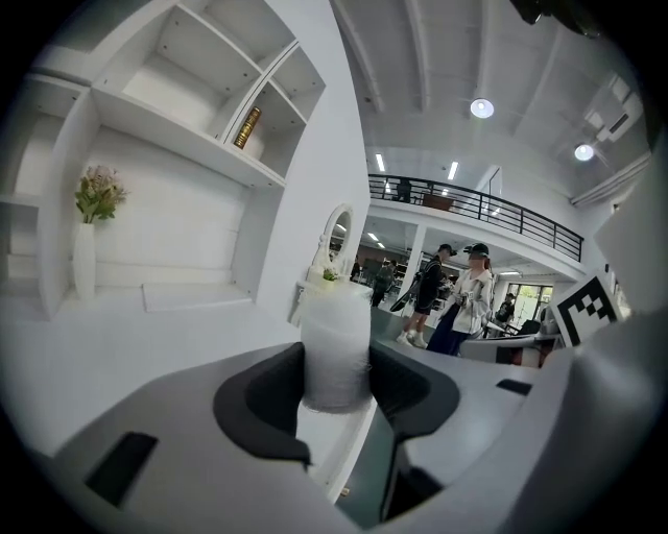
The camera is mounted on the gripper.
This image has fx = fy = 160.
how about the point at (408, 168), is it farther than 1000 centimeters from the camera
No
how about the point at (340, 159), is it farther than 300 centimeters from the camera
No
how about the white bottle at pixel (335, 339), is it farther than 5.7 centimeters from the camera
Yes
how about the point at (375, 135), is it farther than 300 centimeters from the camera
Yes
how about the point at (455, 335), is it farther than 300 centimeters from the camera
No
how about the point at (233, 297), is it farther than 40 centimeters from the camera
Yes
